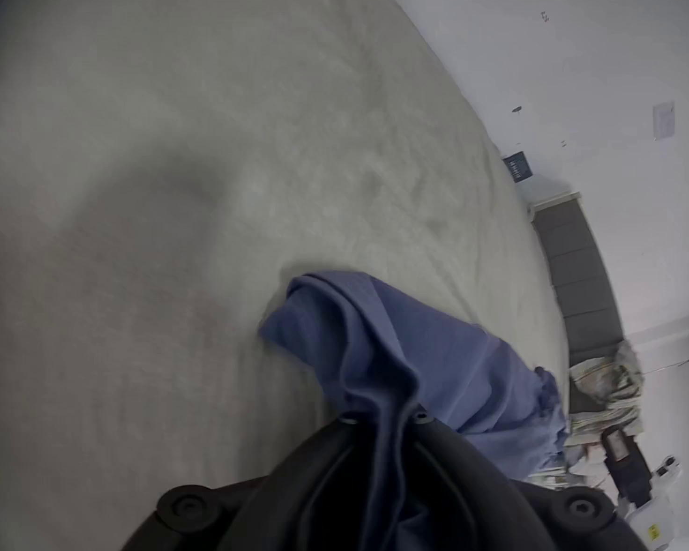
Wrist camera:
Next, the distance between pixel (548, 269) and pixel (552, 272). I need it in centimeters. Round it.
about 3 centimeters

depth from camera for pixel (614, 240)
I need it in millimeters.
about 1177 millimeters

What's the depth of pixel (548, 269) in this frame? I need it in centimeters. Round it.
about 97 centimeters

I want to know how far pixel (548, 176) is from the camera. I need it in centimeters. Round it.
about 103 centimeters

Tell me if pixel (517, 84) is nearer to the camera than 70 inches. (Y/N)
Y

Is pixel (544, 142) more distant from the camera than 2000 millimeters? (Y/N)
N

